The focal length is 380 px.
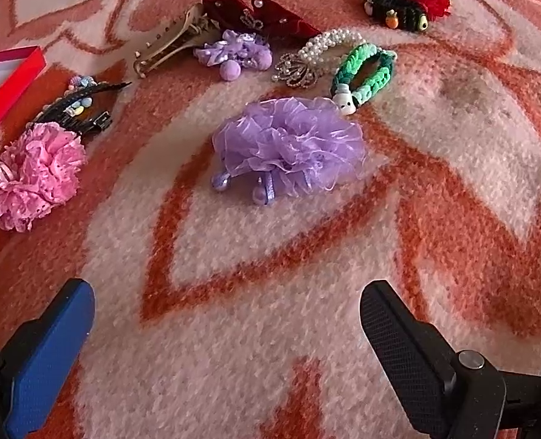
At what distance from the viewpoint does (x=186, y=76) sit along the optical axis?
308 millimetres

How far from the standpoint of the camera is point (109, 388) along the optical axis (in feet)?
0.458

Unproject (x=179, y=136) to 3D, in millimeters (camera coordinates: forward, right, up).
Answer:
(251, -63, 58)

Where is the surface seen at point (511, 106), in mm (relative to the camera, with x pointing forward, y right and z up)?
(244, 194, 82)

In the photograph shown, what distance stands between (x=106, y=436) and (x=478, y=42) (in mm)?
420

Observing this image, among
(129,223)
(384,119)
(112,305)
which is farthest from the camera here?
(384,119)

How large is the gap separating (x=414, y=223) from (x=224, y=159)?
104mm

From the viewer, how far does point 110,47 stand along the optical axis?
1.274 ft

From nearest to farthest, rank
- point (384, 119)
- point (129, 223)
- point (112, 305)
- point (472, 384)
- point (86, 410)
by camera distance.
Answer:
point (472, 384) < point (86, 410) < point (112, 305) < point (129, 223) < point (384, 119)

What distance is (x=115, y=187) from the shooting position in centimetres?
21.9

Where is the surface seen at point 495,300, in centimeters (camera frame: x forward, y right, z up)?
(15.5, 10.9, -4.1)

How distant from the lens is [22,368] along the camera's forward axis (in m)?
0.065

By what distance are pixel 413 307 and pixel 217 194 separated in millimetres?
117

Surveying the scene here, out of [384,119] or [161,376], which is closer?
[161,376]

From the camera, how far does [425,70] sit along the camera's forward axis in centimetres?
28.2

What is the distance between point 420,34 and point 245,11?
173 millimetres

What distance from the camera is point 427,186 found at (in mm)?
190

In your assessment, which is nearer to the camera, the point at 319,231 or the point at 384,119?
the point at 319,231

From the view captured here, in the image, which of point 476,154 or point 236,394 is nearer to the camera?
point 236,394

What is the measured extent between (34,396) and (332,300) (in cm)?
12.2

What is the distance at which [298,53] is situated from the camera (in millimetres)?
289

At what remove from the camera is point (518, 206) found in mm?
181

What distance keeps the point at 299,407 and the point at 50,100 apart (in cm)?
36.3
